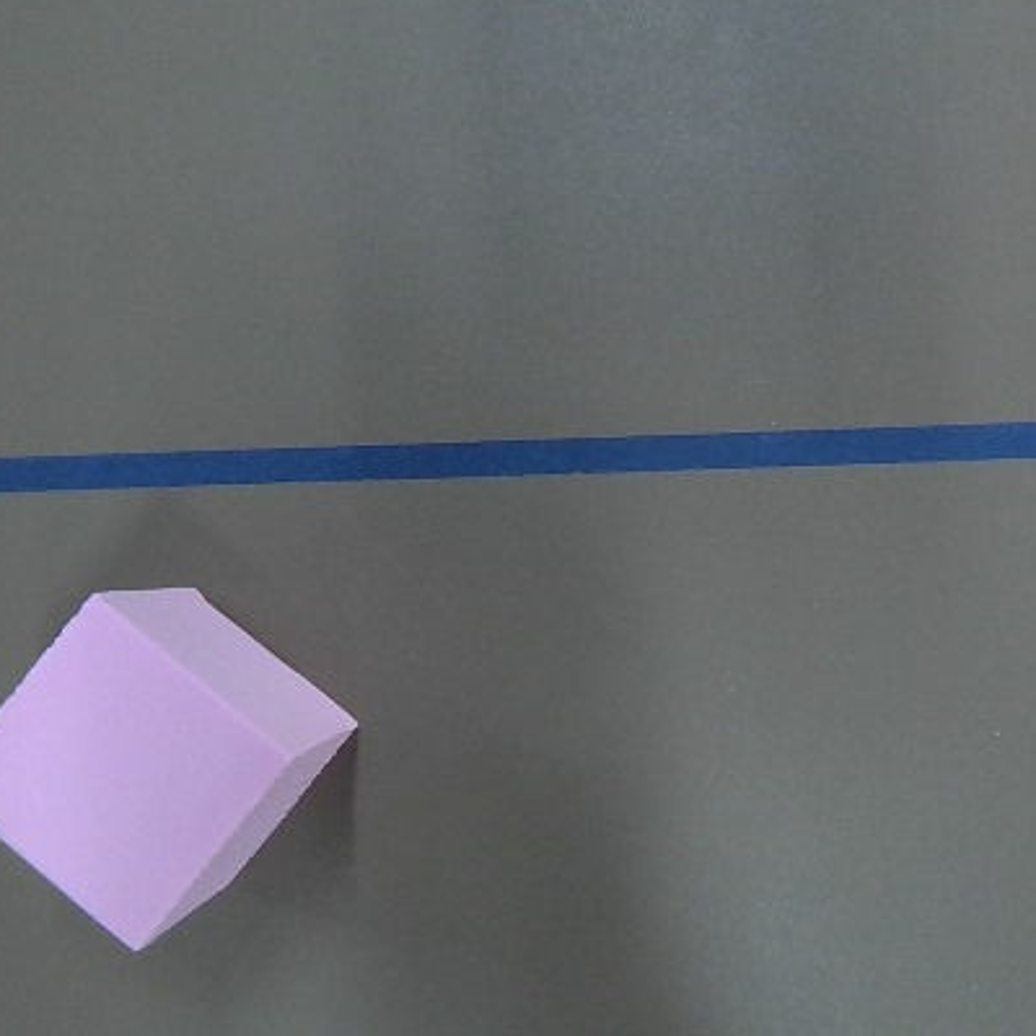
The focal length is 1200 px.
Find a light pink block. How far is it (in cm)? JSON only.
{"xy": [156, 742], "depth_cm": 28.3}
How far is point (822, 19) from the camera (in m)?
0.337
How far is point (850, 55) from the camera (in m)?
0.337
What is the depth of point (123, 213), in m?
0.347
